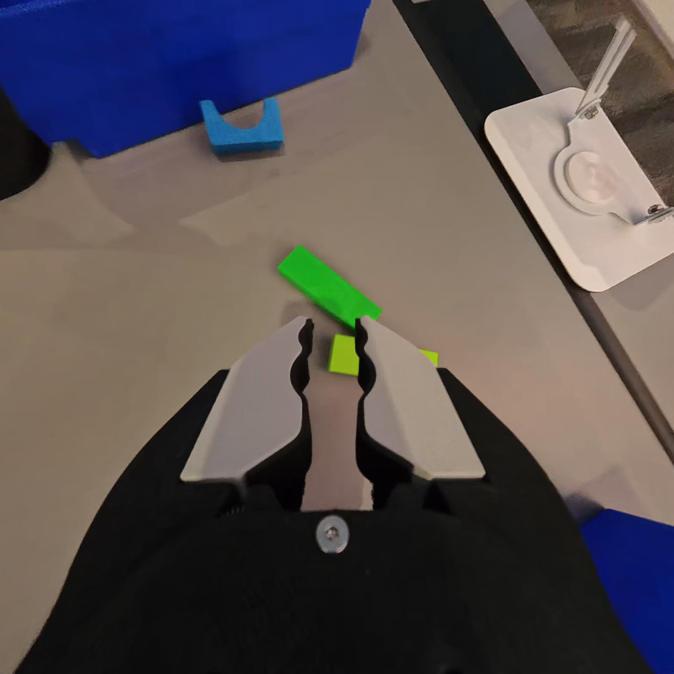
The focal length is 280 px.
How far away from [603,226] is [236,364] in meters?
0.405

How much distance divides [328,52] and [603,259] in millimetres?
345

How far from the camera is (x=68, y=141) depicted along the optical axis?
241 mm

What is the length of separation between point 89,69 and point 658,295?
535mm

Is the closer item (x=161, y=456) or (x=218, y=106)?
(x=161, y=456)

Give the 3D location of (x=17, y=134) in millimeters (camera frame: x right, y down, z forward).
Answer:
(-246, -155, 218)

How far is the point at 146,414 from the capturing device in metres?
0.211

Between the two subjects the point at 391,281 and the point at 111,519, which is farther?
the point at 391,281

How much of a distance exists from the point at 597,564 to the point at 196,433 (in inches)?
11.41

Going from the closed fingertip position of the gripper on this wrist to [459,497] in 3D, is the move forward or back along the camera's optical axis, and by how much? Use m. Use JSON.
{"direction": "back", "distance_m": 0.085}

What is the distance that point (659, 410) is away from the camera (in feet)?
0.908

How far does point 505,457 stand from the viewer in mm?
68

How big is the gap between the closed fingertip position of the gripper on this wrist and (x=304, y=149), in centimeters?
21.9

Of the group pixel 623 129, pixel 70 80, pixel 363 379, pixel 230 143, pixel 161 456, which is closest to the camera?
pixel 161 456

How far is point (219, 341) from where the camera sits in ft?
0.750

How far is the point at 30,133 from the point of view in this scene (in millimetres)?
222

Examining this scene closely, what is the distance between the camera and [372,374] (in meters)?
0.096

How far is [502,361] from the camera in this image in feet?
0.861

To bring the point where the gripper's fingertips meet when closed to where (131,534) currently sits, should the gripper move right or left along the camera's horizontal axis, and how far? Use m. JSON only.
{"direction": "left", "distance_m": 0.037}

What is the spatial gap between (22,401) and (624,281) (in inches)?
21.62

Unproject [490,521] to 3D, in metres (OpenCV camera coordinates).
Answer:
(0.030, 0.036, 0.056)

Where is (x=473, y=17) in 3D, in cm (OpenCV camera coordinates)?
(16.4, -38.6, 34.1)

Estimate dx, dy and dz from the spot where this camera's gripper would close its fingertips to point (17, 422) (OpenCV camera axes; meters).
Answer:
(-0.222, 0.066, 0.052)

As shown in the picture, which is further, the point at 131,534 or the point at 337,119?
the point at 337,119

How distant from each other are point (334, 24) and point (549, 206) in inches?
10.61

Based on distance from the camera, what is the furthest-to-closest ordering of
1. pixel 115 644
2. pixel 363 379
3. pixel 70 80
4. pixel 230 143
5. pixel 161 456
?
pixel 230 143 → pixel 70 80 → pixel 363 379 → pixel 161 456 → pixel 115 644

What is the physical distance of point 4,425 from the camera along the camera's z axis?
196mm
